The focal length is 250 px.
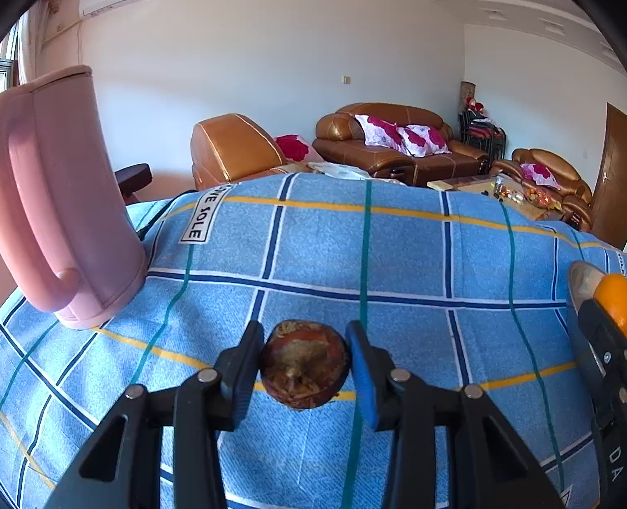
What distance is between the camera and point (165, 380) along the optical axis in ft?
0.432

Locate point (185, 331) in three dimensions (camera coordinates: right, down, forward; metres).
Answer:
(-0.096, 0.057, 0.165)

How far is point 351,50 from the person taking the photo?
2.014 meters

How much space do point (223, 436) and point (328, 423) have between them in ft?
0.200

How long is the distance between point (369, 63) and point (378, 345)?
10.039ft

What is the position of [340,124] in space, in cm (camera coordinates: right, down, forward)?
(26.1, -122.8, 213.6)

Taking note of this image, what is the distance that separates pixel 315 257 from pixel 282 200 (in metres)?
0.062

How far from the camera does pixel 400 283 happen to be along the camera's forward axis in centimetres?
20.2

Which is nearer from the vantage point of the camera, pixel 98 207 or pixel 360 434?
pixel 360 434

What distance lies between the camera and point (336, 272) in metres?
0.209

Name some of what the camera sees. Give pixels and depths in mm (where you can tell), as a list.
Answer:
- pink jug (61, 198)
- blue checked cloth (414, 251): 207 mm

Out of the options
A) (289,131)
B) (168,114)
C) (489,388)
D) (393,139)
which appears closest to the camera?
(489,388)

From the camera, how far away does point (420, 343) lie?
0.541 ft

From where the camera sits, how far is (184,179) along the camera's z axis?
1969 millimetres

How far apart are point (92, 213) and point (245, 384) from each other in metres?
0.191

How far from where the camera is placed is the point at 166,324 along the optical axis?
0.171 metres

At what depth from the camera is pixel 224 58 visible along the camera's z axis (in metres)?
1.558

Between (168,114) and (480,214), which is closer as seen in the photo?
(480,214)
